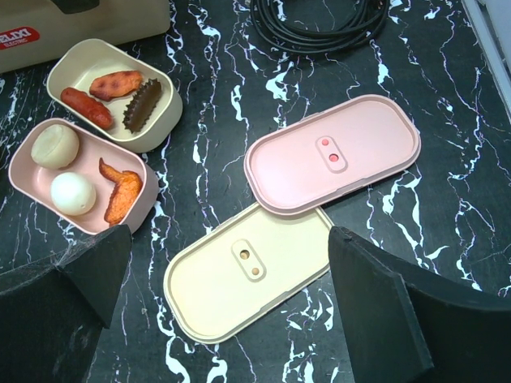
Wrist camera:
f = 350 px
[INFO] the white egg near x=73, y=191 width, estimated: 2.1 in.
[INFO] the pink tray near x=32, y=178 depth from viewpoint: 17.9 in.
